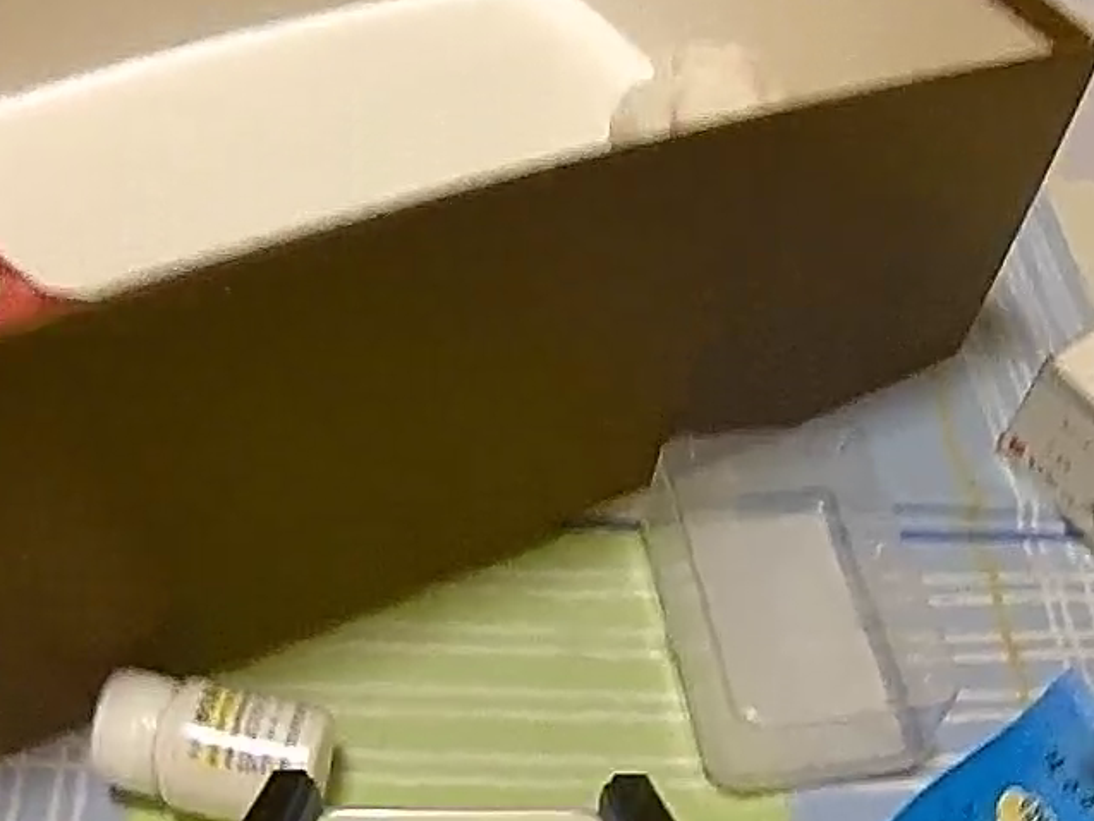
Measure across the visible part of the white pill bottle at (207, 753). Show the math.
Real size ≈ 2.8 cm
Endpoints: (193, 815), (224, 685)
Apparent size = √((224 − 193)² + (815 − 685)²) = 134 px
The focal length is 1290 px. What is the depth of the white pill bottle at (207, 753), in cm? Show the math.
Depth = focal length × real size ÷ apparent size = 1290 × 2.8 ÷ 134 = 27.0 cm
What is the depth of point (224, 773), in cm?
24.9
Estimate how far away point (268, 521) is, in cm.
25.5
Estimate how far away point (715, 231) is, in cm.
26.3
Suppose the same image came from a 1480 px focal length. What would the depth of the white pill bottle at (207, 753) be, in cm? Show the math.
Depth = focal length × real size ÷ apparent size = 1480 × 2.8 ÷ 134 = 30.9 cm
